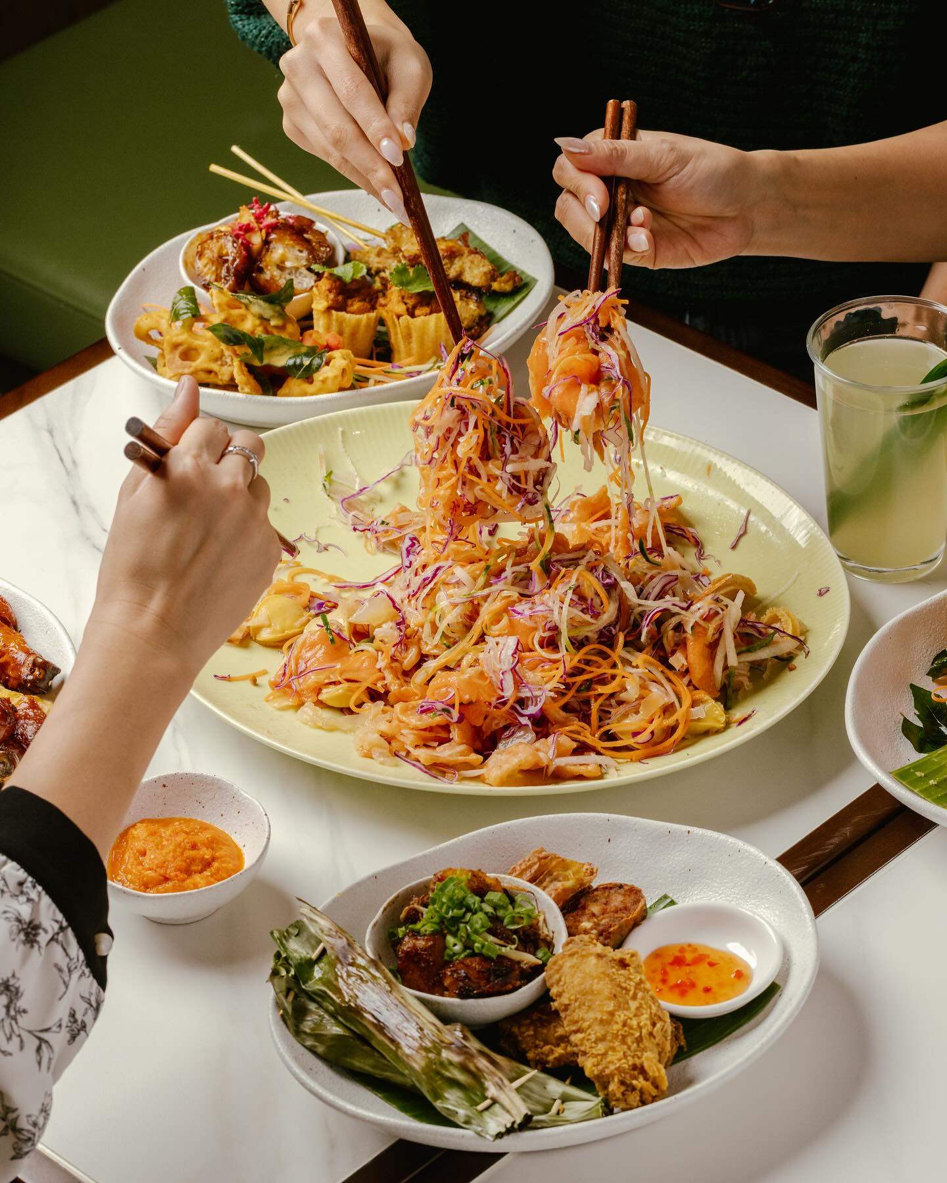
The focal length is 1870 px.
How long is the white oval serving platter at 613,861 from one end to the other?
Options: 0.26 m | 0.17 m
0.26 m
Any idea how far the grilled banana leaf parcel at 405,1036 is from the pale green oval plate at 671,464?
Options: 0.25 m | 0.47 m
0.47 m
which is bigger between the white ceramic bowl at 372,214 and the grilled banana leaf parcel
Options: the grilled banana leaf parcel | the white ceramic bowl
the white ceramic bowl
